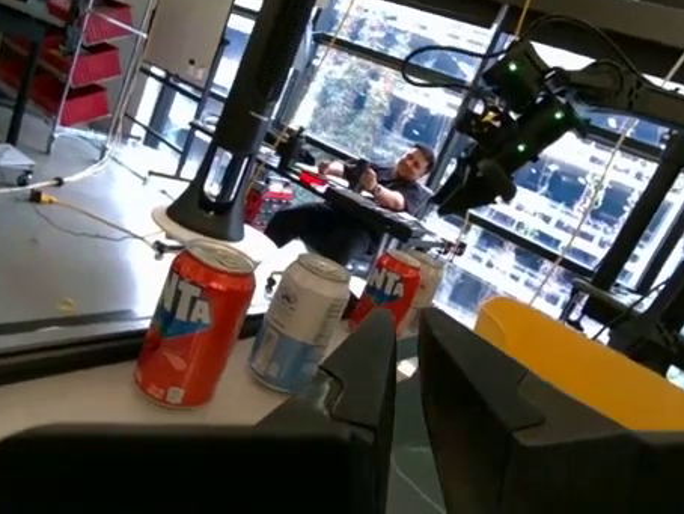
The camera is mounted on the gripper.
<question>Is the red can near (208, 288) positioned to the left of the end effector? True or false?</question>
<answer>true</answer>
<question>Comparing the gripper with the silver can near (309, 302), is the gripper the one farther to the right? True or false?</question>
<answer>true</answer>
